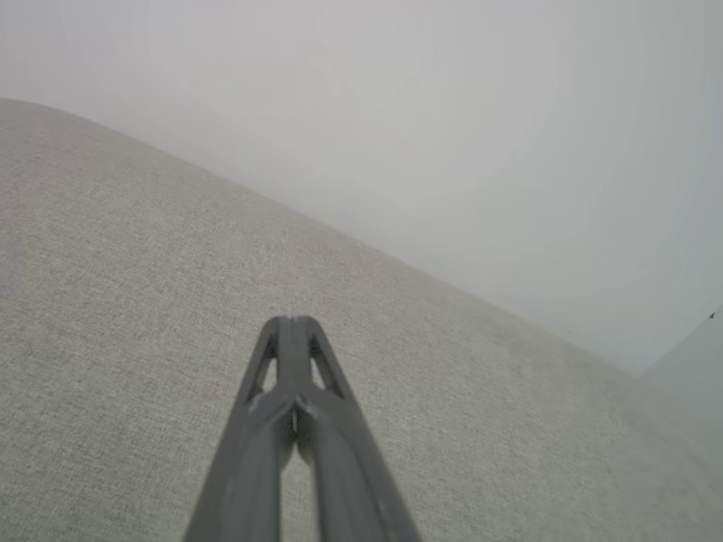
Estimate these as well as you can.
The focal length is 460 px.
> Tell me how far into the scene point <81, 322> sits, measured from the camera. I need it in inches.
Depth: 9.1 in.
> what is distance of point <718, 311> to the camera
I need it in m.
I'd say 0.815 m.
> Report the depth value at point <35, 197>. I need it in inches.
11.7 in, roughly.
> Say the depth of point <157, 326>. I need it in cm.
I'd estimate 25.6 cm.
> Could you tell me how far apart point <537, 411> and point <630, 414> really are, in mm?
~153 mm
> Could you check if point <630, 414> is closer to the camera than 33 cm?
No.
